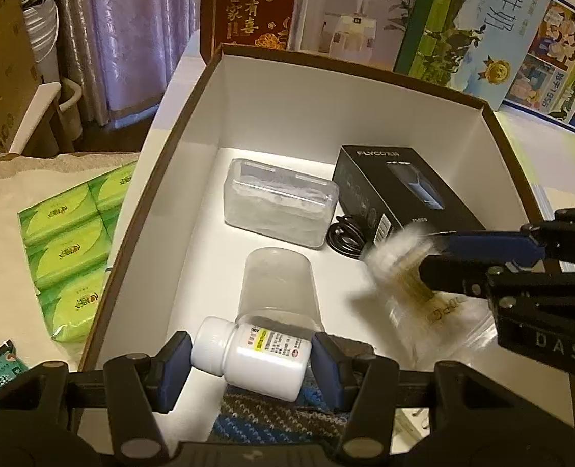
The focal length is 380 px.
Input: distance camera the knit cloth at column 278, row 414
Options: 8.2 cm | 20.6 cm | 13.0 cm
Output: 20.6 cm
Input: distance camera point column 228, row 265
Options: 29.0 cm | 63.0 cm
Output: 29.0 cm
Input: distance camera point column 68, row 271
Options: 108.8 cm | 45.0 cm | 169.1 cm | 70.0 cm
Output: 45.0 cm
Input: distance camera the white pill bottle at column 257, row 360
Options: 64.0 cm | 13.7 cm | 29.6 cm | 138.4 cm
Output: 13.7 cm
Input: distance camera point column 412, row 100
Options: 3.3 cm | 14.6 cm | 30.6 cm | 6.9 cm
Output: 30.6 cm
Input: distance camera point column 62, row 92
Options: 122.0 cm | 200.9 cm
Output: 122.0 cm
